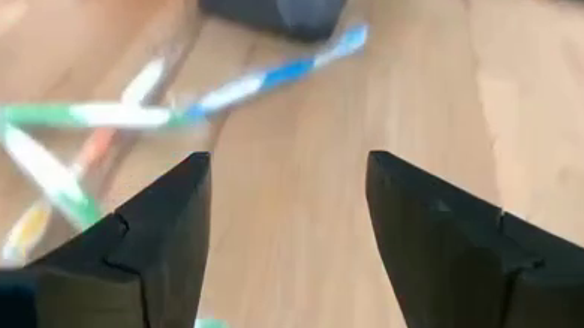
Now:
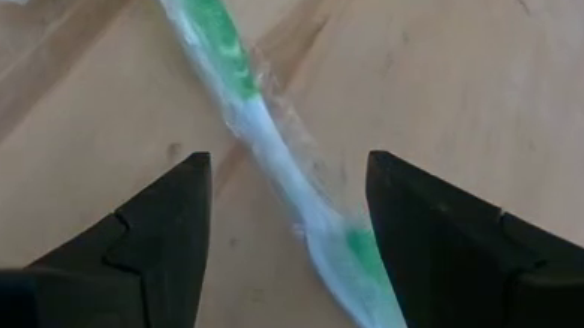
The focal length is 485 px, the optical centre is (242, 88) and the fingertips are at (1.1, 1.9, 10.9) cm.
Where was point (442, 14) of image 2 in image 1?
[250, 196]
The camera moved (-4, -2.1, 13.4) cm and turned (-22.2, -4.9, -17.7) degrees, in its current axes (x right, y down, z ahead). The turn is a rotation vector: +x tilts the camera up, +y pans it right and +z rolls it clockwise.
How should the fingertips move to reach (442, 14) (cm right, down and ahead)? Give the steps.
Same point in image 1: (250, 196)
Lens distortion: small
Without the rotation = (250, 196) rotated by (22.2, 4.9, 17.7) degrees = (287, 12)
Shift in x = 287 − 442 = -155 px
Pixels from centre = 287 − 242 = 45 px
Depth = (focal length × move right − pixels from centre × move ahead) ÷ shift = (485 × (-4) − 45 × 13.4) ÷ (-155) = (-1940 − 603) ÷ (-155) = -2543 ÷ (-155) = 16.4 cm
Right of the camera = (x − centre x) × depth ÷ focal length = (442 − 242) × 16.4 ÷ 485 = 6.8 cm
Down from the camera = (y − centre y) × depth ÷ focal length = (14 − 88) × 16.4 ÷ 485 = -2.5 cm
From the fingertips = (right, down, depth) − fingertips = (6.8, -2.5, 16.4) − (1.1, 1.9, 10.9) = (5.7, -4.4, 5.5) cm
Is that point where the fingertips would close? no
